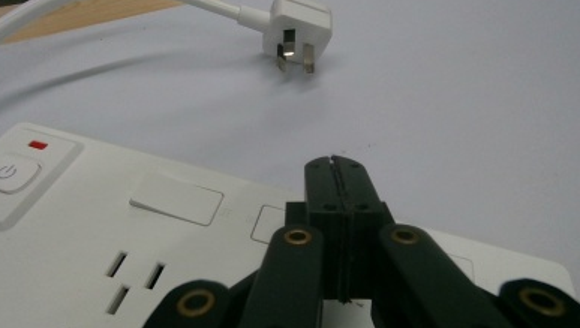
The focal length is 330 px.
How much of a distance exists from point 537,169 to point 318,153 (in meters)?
0.116

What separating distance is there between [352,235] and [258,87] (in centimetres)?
13.6

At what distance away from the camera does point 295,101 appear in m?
0.188

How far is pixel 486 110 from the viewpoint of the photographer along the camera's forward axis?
19.4 centimetres

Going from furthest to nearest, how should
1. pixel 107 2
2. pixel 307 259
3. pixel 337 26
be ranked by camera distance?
pixel 107 2 → pixel 337 26 → pixel 307 259

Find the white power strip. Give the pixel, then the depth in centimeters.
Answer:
[77,234], 10.4 centimeters

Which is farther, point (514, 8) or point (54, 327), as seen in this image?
point (514, 8)

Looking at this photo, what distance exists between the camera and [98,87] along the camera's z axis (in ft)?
0.605

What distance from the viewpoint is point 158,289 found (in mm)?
96

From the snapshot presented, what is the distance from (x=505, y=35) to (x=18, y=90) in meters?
0.331

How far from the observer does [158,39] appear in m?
0.215

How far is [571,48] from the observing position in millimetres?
246

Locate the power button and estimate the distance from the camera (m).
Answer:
(6, 171), 0.114 m

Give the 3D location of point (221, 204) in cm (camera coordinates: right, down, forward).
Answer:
(-2.4, 1.4, 11.5)

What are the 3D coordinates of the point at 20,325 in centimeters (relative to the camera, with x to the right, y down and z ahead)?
(-7.2, 4.3, 8.8)

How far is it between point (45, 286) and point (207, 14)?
0.205 metres

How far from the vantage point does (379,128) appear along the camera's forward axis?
0.585 feet

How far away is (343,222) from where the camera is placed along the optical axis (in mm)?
77

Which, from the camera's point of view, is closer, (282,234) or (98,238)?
(282,234)
